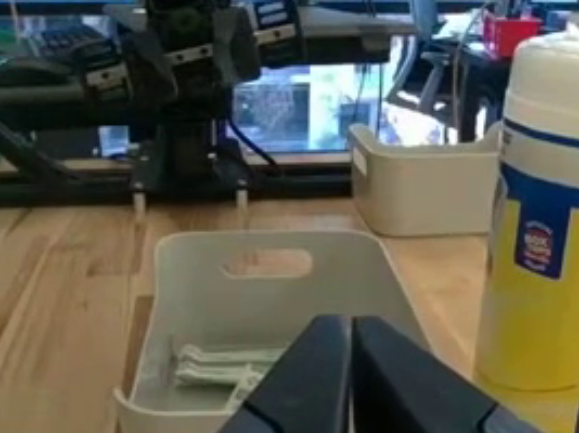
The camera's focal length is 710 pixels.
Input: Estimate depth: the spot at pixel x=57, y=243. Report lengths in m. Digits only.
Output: 0.641
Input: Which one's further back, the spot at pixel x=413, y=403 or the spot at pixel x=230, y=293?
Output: spot at pixel x=230, y=293
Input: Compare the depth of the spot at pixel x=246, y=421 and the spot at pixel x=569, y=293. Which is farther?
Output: spot at pixel x=569, y=293
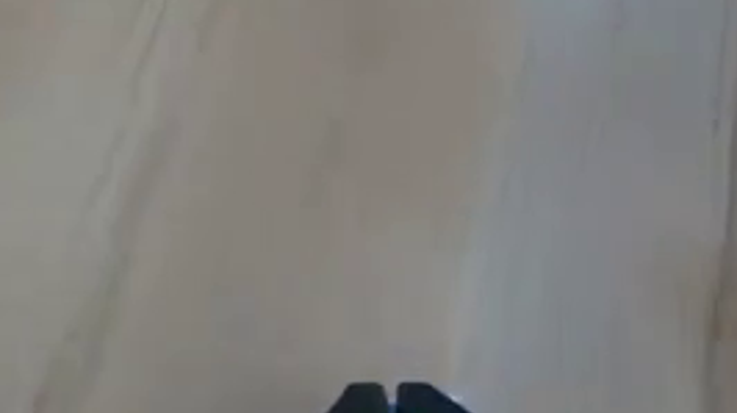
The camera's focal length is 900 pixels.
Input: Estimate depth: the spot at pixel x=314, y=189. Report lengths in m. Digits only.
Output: 0.122
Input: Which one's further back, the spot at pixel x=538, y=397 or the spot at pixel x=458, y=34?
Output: spot at pixel x=458, y=34
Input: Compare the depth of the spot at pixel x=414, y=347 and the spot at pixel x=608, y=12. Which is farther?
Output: spot at pixel x=608, y=12
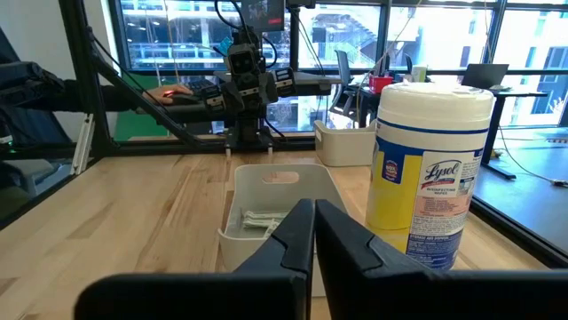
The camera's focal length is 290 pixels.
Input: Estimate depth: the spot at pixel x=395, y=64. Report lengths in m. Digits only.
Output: 3.660
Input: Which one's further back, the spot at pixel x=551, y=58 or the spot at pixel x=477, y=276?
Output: spot at pixel x=551, y=58
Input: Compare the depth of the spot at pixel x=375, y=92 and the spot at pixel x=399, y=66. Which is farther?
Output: spot at pixel x=399, y=66
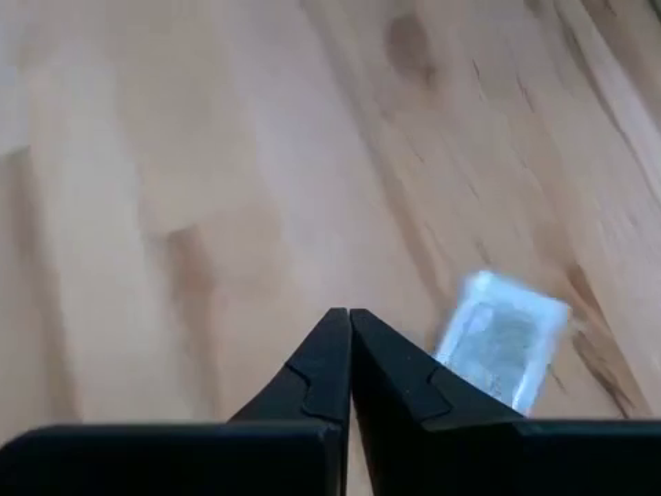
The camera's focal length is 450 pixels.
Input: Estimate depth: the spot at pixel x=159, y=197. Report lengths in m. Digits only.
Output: 0.163
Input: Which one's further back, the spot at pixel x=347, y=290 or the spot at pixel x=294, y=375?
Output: spot at pixel x=347, y=290
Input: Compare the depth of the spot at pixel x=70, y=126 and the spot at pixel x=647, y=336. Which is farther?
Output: spot at pixel x=70, y=126
